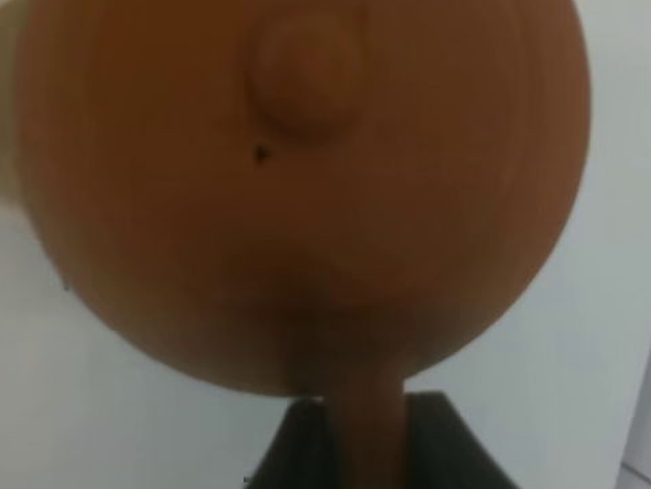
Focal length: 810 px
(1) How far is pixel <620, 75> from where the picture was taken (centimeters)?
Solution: Roughly 37.5 centimeters from the viewpoint.
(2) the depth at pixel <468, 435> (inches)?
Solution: Somewhere near 3.9 inches.
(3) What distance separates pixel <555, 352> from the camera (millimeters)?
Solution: Maybe 427 millimeters.
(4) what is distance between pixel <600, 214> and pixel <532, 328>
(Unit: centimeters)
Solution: Around 6.6 centimeters, point to point.
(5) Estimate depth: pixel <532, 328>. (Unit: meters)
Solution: Approximately 0.405 meters.
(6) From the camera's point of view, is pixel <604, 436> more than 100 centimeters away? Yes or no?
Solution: no
